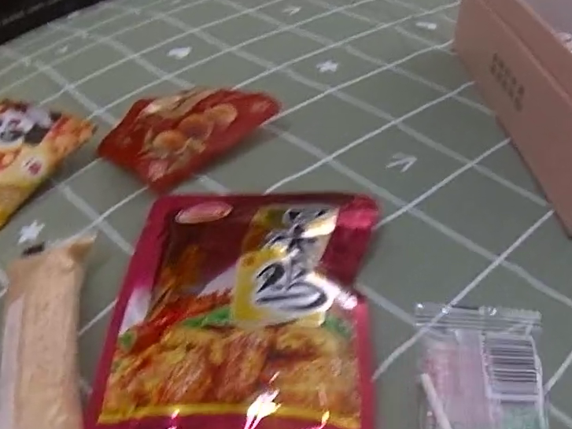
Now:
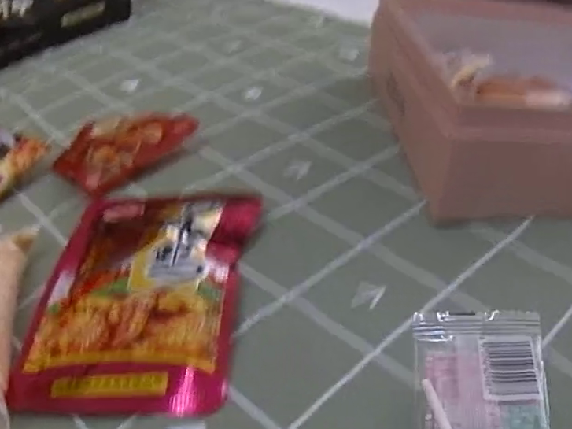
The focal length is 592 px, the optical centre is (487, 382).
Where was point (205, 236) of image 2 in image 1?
[318, 250]
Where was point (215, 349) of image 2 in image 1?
[357, 402]
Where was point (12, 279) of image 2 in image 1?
[70, 301]
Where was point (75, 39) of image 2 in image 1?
[106, 0]
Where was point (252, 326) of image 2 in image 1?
[389, 367]
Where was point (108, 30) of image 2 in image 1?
out of view
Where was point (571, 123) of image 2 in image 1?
out of view
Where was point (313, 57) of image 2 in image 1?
[388, 28]
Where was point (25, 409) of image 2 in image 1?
out of view
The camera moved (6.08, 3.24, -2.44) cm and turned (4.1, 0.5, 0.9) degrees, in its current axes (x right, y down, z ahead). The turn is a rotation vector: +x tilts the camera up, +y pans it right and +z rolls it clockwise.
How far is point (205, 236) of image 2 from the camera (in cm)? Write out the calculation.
In image 1: (318, 250)
Lens distortion: too large to triangulate
Estimated depth: about 23.5 cm
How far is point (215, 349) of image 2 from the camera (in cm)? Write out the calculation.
In image 1: (357, 402)
Lens distortion: too large to triangulate
Estimated depth: about 20.7 cm
